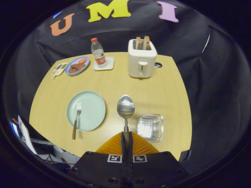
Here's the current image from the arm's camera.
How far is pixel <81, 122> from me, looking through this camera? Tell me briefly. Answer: From the lens, pixel <81, 122> is about 32.6cm away.
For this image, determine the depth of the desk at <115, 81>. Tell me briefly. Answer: The camera is separated from the desk at <115, 81> by 44.8cm.
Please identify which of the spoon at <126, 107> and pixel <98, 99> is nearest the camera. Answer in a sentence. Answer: Of the spoon at <126, 107> and pixel <98, 99>, nearest the camera position is the spoon at <126, 107>.
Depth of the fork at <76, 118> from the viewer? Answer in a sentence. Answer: In this image, the depth of the fork at <76, 118> is roughly 31.2cm.
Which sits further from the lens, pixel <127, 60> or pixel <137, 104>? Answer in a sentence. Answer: In this photo, of pixel <137, 104> and pixel <127, 60>, the more distant one is pixel <127, 60>.
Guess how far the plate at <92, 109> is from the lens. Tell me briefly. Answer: The camera is separated from the plate at <92, 109> by 36.0cm.
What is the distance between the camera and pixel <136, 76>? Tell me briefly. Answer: Judging by eye, pixel <136, 76> is 42.9cm from the camera.
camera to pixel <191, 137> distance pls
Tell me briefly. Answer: From the viewpoint of this photo, pixel <191, 137> is 25.8cm away.
